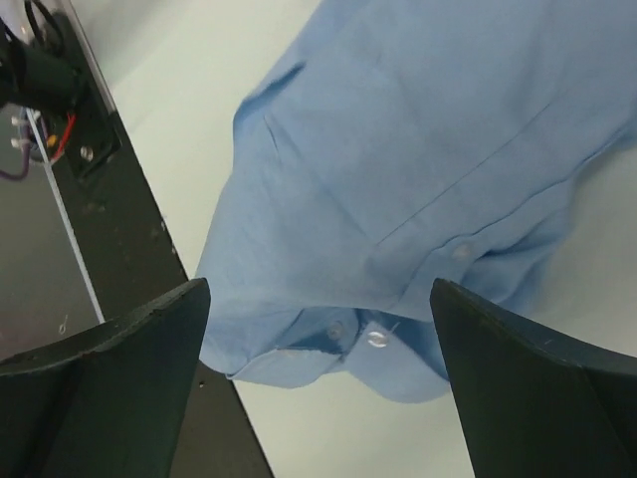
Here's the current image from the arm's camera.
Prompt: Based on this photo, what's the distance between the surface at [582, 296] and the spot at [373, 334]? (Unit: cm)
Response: 13.4

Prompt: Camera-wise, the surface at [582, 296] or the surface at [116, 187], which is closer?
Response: surface at [582, 296]

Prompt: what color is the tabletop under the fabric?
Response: white or off-white

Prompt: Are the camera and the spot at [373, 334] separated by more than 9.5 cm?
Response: Yes

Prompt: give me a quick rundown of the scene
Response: A light blue piece of fabric, likely a garment with buttons, lies crumpled on a pale table. Two dark gripper fingers come in from the bottom of the frame. At the upper left, past the table edge, there's some dark hardware with wires.

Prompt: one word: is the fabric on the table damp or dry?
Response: Unknown, can't tell from a photo

